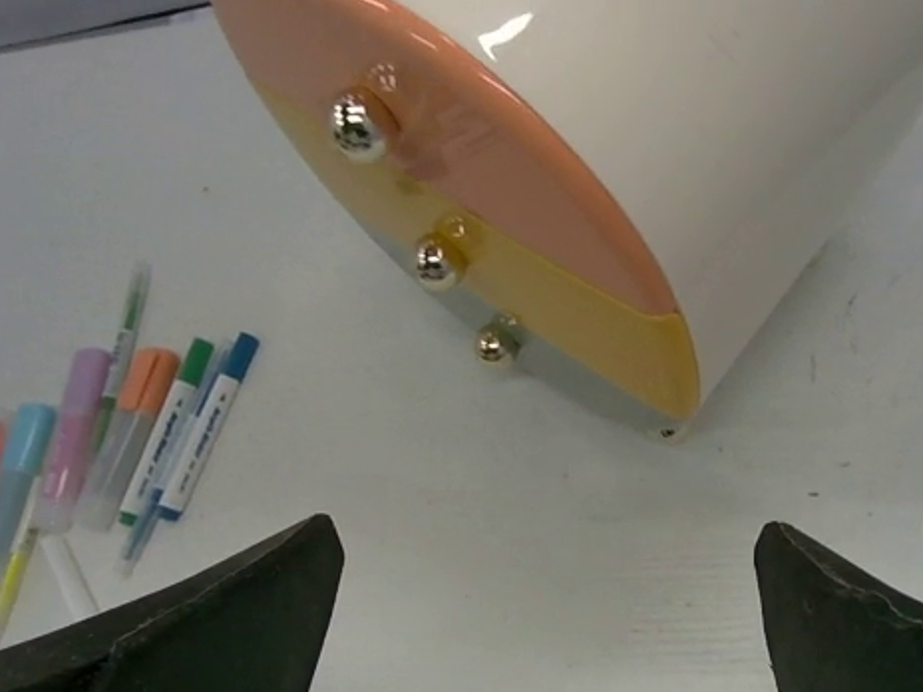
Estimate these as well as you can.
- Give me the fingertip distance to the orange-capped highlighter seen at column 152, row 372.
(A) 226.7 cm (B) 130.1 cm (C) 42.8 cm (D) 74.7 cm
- C
